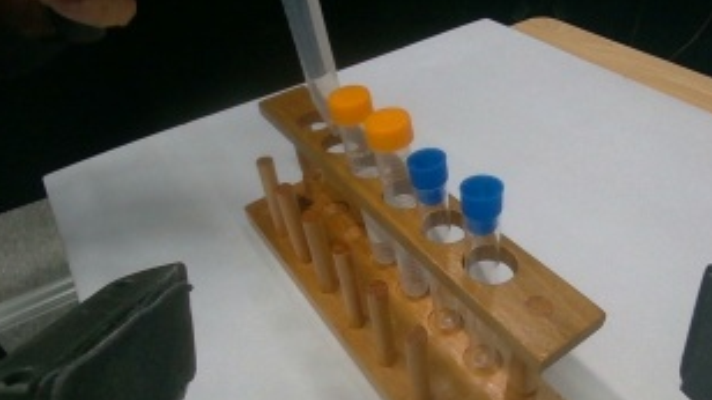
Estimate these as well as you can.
Would the orange cap at pixel [387, 123] go between two walls 0.05 m apart? Write 1 for yes and 0 for no.

1

The orange cap at pixel [387, 123] — depth?

0.215 m

